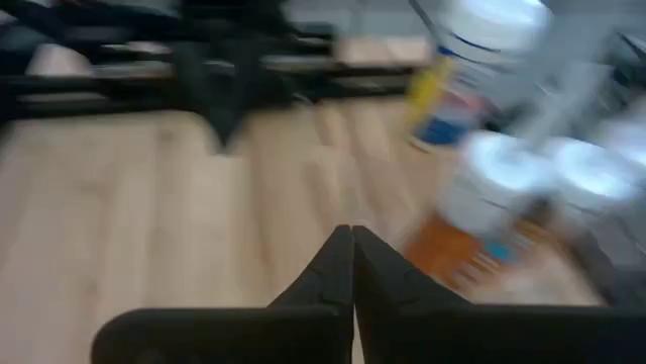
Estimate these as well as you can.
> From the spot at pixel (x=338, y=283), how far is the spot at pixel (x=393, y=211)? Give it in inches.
About 15.1 in.
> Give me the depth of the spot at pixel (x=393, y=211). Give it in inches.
About 17.3 in.
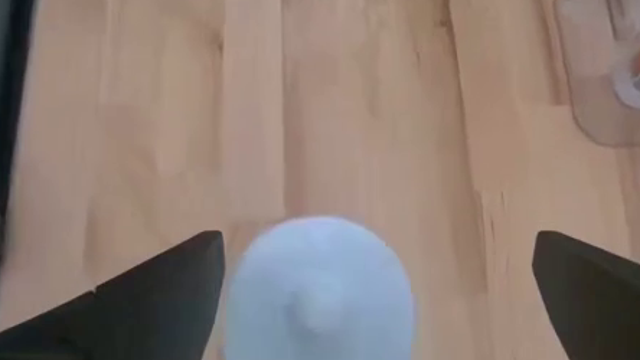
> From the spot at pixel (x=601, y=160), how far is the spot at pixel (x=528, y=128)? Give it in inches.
About 2.4 in.
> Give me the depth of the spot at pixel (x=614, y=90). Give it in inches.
About 14.0 in.
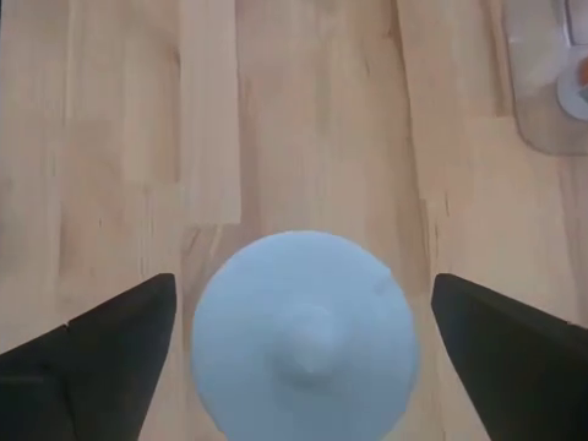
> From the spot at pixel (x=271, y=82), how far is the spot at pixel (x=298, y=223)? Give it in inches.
About 4.6 in.
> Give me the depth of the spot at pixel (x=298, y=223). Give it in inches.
About 12.0 in.
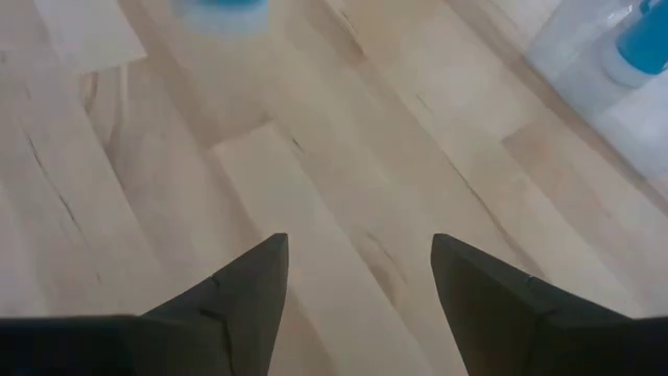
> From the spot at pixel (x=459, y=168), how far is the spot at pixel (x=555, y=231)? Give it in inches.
About 3.0 in.
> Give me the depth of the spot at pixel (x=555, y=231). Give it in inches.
About 8.7 in.
